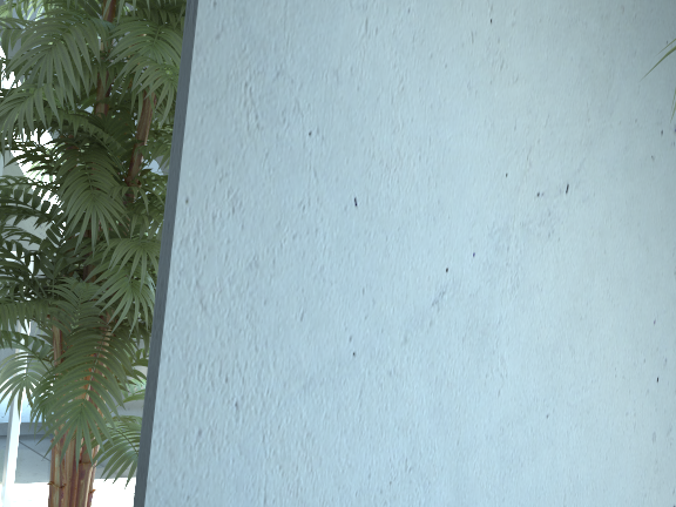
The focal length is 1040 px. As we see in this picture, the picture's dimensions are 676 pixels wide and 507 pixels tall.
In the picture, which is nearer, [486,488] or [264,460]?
[264,460]

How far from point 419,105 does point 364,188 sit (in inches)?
6.4

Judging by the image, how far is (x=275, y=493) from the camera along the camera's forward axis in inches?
58.2

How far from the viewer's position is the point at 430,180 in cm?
160

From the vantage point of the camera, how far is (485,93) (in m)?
1.66

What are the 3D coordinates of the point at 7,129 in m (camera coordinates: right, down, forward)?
(-0.39, -0.14, 1.23)

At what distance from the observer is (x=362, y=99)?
1514mm

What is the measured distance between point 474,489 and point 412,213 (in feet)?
1.59

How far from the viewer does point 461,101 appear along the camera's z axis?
1630 mm

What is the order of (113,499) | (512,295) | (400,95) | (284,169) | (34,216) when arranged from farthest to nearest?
(512,295) > (400,95) > (284,169) > (113,499) > (34,216)

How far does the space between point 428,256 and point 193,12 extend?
52 centimetres

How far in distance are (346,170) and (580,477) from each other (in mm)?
771

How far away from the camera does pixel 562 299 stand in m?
1.81

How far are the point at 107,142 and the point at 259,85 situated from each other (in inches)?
9.0

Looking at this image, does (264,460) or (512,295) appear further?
(512,295)

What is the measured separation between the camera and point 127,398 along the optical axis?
1.35 m

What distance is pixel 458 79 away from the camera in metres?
1.62

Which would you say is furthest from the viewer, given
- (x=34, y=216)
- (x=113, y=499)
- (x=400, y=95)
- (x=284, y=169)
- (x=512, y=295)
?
(x=512, y=295)

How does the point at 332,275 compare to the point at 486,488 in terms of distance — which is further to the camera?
the point at 486,488

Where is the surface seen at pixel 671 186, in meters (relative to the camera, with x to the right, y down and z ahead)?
(0.63, -0.13, 1.97)

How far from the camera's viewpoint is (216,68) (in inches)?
53.9

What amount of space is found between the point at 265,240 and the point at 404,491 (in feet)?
1.57

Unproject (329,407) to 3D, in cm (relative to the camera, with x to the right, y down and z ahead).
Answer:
(-1, 23, 152)
